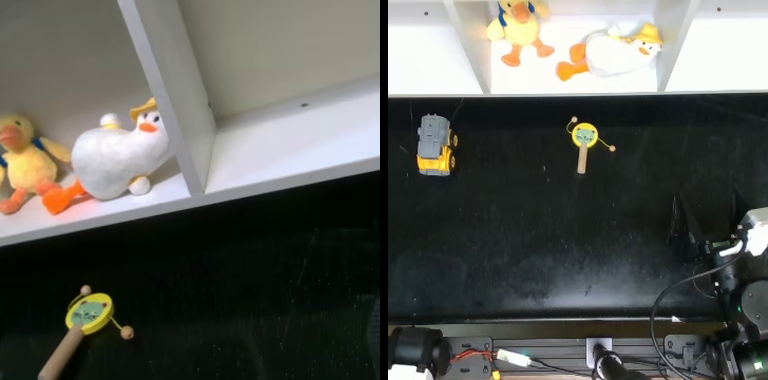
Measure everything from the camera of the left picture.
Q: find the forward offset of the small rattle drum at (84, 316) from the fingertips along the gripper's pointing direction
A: 17.6 cm
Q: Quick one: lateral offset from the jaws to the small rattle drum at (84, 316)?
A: 8.8 cm left
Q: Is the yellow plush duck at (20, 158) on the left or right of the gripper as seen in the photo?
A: left
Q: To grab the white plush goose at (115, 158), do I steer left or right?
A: left
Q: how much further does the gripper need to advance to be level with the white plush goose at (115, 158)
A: 24.5 cm
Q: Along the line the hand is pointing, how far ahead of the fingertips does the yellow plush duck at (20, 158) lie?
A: 35.0 cm
